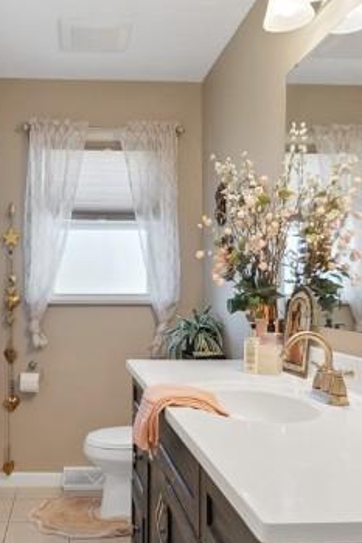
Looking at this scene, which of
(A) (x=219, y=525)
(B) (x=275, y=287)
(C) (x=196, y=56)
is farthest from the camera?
(C) (x=196, y=56)

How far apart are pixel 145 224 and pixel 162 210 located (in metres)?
0.13

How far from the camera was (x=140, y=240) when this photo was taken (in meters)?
3.43

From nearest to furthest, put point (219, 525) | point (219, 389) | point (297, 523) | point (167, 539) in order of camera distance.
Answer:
point (297, 523) → point (219, 525) → point (167, 539) → point (219, 389)

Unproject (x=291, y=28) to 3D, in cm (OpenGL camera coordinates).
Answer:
(37, 84, -201)

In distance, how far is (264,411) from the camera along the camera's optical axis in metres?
1.71

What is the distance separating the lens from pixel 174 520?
4.56 ft

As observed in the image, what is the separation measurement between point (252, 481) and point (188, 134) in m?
2.92

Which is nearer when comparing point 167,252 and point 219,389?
point 219,389

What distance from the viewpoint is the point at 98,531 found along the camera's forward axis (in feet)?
8.97

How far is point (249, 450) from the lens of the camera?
104 cm

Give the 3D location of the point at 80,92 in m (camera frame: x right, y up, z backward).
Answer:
(-0.64, 1.11, -3.40)

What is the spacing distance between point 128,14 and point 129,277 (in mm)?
1534

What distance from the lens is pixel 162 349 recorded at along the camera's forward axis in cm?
339

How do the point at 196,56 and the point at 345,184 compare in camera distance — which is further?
the point at 196,56

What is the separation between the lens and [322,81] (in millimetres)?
1910

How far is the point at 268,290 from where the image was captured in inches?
85.8

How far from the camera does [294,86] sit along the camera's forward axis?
6.88ft

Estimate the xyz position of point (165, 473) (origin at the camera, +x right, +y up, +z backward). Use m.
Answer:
(-0.05, -0.55, -1.49)

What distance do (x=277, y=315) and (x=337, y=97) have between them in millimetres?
831

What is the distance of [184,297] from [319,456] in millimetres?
2506

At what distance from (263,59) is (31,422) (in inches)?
93.6

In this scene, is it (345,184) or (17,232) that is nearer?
(345,184)
